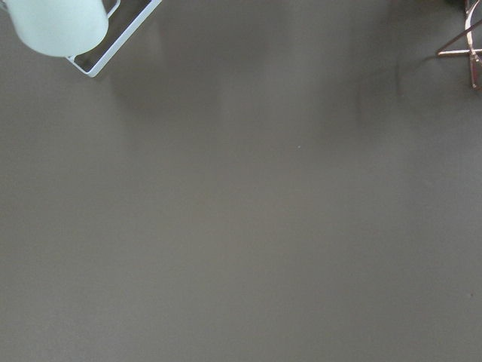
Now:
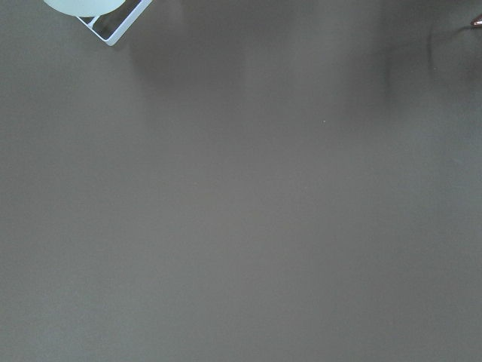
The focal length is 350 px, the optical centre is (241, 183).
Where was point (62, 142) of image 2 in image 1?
[45, 170]
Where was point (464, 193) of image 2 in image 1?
[434, 214]
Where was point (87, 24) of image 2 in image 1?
[69, 58]
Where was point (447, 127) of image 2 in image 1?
[416, 152]
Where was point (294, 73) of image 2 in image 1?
[269, 102]
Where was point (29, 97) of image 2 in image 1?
[13, 128]
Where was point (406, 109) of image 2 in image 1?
[376, 135]
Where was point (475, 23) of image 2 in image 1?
[439, 53]
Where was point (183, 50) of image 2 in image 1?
[162, 81]
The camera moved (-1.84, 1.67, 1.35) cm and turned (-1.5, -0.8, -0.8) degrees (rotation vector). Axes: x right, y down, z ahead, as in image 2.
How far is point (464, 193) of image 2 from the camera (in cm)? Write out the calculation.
Same point in image 1: (434, 214)
Lens distortion: small
With the camera's turn undone = (434, 214) rotated by (1.5, 0.8, 0.8) degrees = (440, 208)
Disparity in x = 440 - 464 = -24 px
Pixels from centre = 440 - 241 = 199 px
Depth = (focal length · move right - pixels from centre · move ahead) / disparity = (350 · (-1.84) - 199 · 1.35) / (-24) = (-644 - 268.65) / (-24) = -912.65 / (-24) = 38.0 cm
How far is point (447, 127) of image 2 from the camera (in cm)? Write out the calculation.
Same point in image 1: (416, 152)
Lens distortion: small
With the camera's turn undone = (416, 152) rotated by (1.5, 0.8, 0.8) degrees = (423, 145)
Disparity in x = 423 - 447 = -24 px
Pixels from centre = 423 - 241 = 182 px
Depth = (focal length · move right - pixels from centre · move ahead) / disparity = (350 · (-1.84) - 182 · 1.35) / (-24) = (-644 - 245.7) / (-24) = -889.7 / (-24) = 37.1 cm
